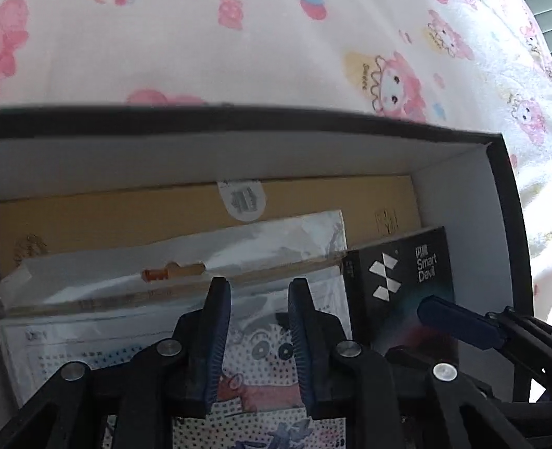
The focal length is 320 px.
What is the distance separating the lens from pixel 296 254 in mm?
158

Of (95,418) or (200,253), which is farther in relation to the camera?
(200,253)

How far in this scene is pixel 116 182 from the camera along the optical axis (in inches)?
4.85

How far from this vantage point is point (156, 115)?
77 mm

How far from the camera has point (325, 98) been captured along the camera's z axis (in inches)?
8.49

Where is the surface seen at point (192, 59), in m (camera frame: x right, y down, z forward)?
(-0.049, -0.098, 0.169)

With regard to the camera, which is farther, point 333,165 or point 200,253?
point 333,165

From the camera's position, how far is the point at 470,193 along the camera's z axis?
0.656ft

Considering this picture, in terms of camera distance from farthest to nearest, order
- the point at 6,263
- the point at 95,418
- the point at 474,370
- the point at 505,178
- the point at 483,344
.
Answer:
the point at 474,370, the point at 505,178, the point at 483,344, the point at 6,263, the point at 95,418

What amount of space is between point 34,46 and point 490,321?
0.992ft

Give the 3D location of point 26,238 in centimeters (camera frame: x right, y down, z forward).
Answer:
(-11.2, 0.8, 11.2)

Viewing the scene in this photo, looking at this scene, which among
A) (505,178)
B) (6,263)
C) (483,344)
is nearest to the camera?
(6,263)

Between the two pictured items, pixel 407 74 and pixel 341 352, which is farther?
pixel 407 74

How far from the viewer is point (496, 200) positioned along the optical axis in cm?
18.2

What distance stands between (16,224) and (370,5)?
364mm

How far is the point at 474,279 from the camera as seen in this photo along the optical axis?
20.4 centimetres

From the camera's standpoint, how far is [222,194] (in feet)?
0.530

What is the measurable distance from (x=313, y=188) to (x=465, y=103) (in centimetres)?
27.5

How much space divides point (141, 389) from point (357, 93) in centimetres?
24.2

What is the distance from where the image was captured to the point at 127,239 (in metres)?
0.136

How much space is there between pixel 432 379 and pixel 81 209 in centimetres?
14.9

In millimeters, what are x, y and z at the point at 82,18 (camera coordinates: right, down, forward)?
(-112, -120, 134)

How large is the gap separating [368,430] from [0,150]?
0.116 meters
